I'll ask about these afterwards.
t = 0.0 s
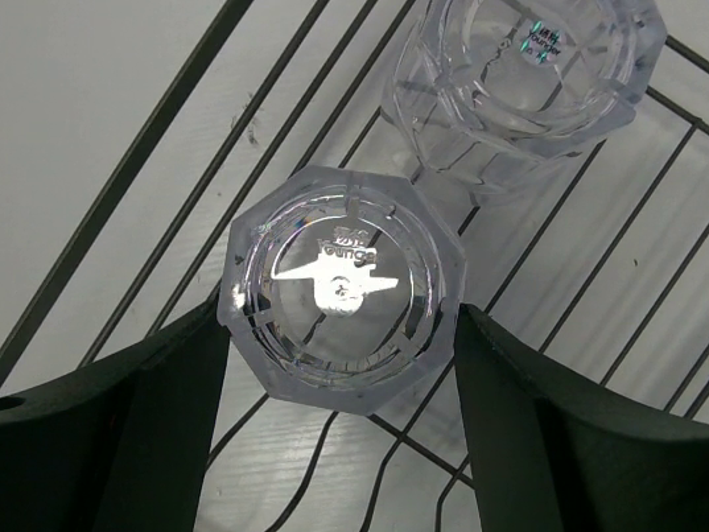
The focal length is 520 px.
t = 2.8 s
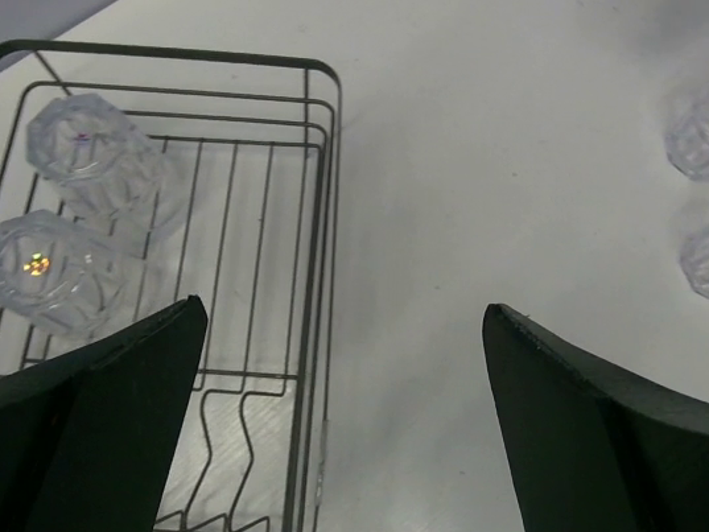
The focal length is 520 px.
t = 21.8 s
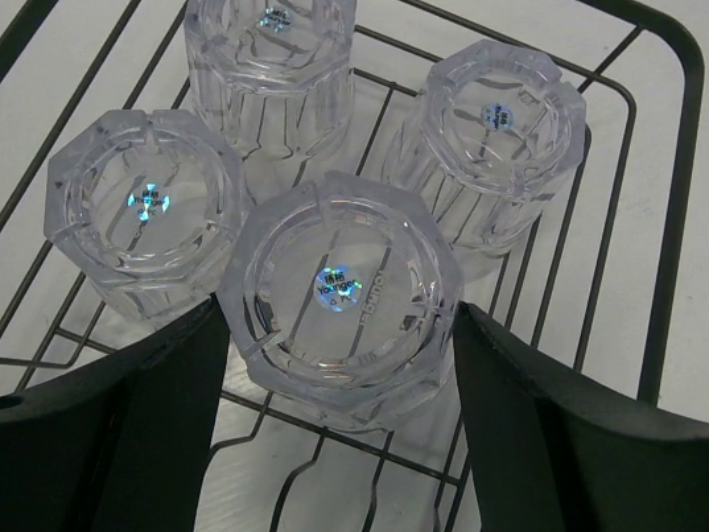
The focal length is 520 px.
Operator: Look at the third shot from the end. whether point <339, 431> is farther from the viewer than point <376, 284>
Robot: Yes
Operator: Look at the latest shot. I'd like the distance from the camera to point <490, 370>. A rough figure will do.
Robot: 0.11 m
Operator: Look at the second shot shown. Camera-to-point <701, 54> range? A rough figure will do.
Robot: 0.49 m
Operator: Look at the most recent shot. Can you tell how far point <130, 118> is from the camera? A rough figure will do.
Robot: 0.18 m
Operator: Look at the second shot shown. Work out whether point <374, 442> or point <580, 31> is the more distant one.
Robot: Point <580, 31>
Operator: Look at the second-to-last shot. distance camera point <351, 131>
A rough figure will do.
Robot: 0.46 m
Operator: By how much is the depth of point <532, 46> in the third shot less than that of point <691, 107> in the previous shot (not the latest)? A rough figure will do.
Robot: 0.13 m
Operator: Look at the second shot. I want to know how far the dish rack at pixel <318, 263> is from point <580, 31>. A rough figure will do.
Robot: 0.35 m
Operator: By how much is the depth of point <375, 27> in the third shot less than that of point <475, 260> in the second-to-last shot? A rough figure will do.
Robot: 0.10 m
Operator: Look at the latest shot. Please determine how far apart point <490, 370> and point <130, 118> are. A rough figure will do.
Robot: 0.15 m
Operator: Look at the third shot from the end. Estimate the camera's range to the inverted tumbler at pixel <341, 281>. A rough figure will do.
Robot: 0.14 m
